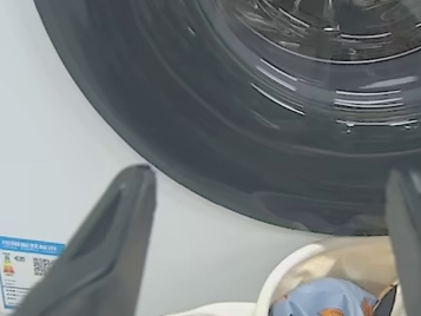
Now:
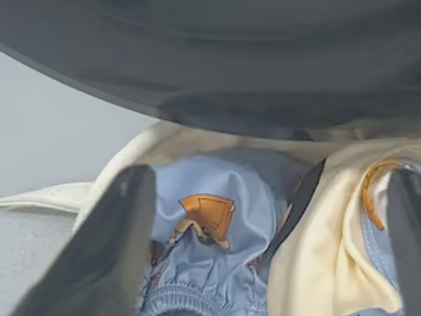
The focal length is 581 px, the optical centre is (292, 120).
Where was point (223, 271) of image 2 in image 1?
out of view
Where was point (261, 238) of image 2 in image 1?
out of view
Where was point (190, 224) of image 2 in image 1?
out of view
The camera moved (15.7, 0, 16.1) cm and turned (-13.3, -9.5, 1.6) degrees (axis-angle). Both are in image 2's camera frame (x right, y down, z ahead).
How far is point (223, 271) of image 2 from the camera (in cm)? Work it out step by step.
Same point in image 1: out of view, so can't triangulate
Depth by eye ~ 31.6 cm
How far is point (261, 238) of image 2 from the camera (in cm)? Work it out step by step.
Same point in image 1: out of view, so can't triangulate
Depth by eye ~ 31.4 cm
